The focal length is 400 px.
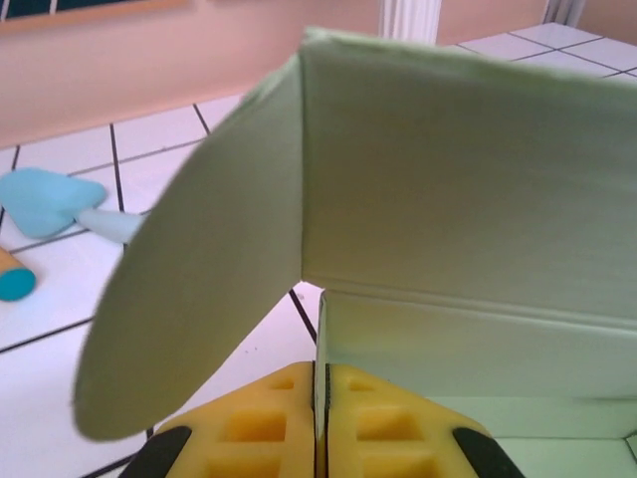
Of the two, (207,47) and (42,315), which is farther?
(207,47)

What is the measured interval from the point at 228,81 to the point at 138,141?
16.0 cm

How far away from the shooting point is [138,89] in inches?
19.14

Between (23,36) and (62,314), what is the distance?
1.114 ft

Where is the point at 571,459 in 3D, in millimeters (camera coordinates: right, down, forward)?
(123, 105, 188)

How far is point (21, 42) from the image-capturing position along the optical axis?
0.42 meters

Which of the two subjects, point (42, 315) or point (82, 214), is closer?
point (42, 315)

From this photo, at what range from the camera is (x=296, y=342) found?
234 millimetres

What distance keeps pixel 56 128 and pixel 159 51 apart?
15.5 centimetres

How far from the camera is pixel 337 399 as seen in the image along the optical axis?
73 millimetres

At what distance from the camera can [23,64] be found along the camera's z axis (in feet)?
1.41

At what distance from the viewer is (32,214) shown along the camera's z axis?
0.32 metres

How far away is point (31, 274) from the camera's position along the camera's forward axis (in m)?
0.27

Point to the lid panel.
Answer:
[468,169]

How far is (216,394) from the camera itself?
21.3cm

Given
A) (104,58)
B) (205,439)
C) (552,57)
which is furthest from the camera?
(552,57)

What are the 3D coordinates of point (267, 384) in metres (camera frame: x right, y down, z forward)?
(-0.010, 0.029, 0.079)

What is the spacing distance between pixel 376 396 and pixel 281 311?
0.597 feet
